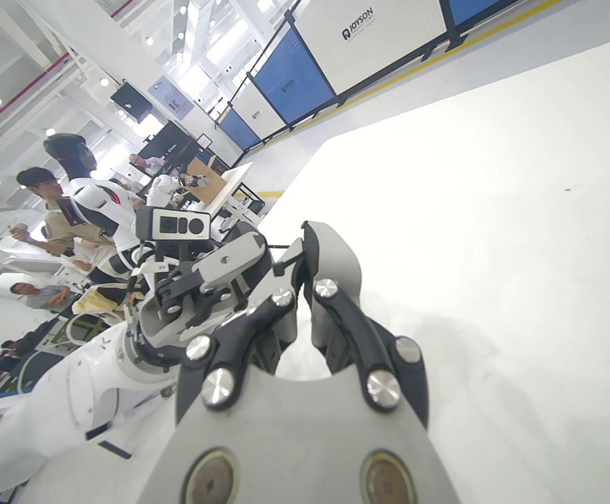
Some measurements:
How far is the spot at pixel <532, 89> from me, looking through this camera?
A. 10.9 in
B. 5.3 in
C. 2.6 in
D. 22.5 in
A
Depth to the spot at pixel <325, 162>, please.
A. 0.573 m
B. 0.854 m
A
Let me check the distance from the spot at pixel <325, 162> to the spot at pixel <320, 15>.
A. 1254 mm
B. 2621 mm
B
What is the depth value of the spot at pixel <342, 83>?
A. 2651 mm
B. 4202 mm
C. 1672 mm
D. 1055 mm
A
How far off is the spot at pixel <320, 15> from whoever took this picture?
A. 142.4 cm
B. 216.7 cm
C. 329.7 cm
B
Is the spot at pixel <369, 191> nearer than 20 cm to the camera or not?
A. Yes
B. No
B
